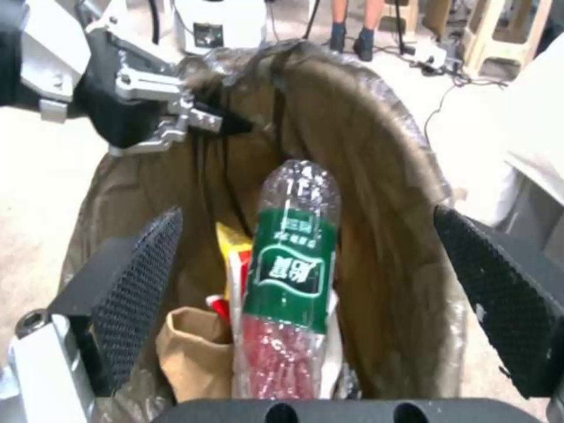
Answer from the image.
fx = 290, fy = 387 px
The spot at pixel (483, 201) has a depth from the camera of 32 in.
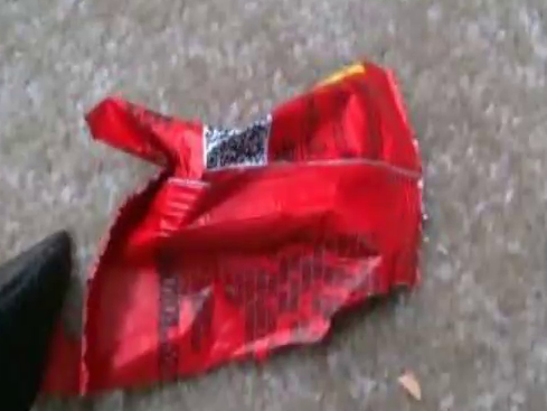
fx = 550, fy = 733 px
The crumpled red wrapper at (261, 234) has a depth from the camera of 5 in.
